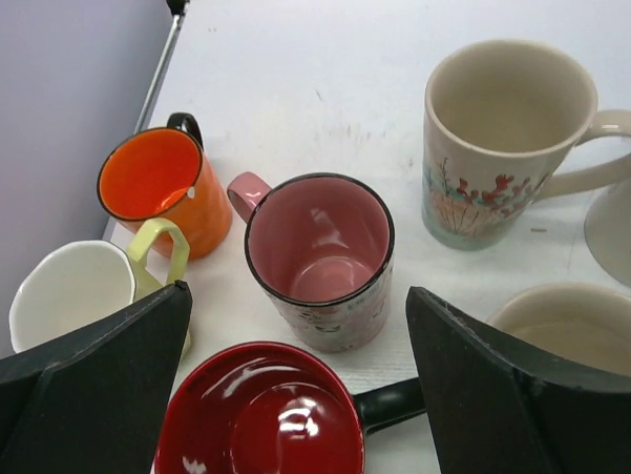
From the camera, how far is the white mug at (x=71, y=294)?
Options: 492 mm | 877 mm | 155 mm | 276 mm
276 mm
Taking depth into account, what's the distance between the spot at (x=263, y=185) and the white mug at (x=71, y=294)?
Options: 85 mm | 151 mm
151 mm
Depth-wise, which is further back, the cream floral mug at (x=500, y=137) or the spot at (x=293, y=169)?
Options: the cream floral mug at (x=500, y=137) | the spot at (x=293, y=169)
the spot at (x=293, y=169)
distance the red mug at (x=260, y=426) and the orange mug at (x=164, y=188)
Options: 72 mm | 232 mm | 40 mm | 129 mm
232 mm
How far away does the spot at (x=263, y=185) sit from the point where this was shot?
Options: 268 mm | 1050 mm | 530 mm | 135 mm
268 mm
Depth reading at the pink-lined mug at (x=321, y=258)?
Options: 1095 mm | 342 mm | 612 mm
342 mm
